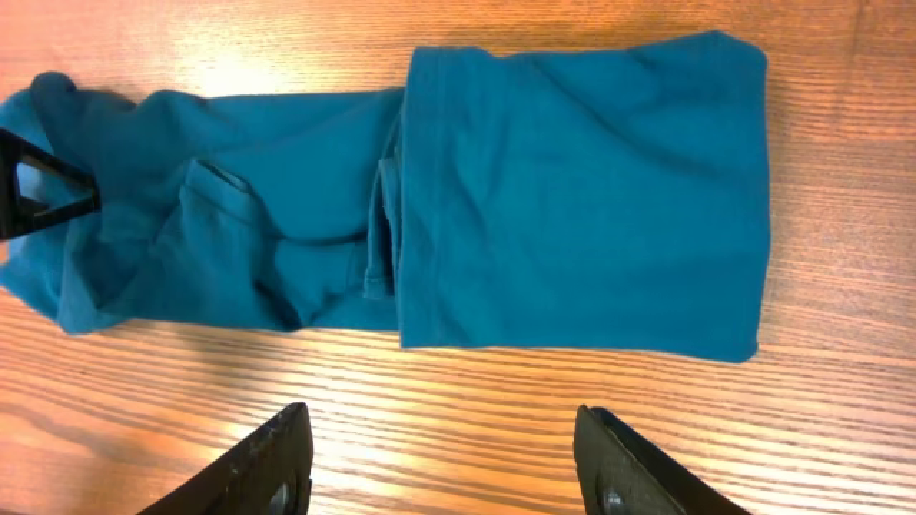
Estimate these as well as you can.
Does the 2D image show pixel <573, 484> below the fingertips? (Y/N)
Y.
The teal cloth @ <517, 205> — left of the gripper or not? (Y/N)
N.
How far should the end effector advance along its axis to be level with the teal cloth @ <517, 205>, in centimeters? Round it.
Approximately 17 cm.
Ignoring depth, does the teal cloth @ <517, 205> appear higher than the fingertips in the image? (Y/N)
Y.
